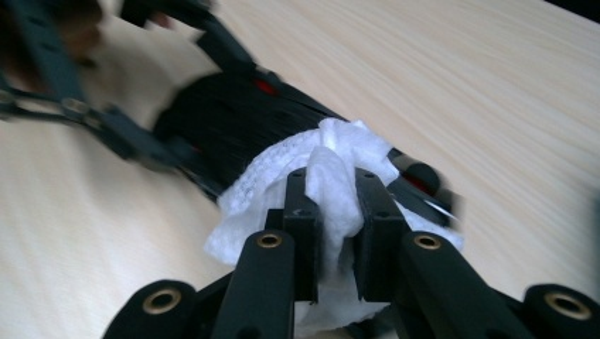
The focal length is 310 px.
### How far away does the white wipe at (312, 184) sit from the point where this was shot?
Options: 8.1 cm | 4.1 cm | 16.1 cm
8.1 cm

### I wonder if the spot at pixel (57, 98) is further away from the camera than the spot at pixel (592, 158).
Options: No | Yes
No

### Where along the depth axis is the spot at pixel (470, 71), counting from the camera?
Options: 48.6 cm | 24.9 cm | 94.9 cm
24.9 cm

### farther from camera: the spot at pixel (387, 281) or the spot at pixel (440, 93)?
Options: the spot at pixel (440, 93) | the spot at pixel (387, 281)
the spot at pixel (440, 93)

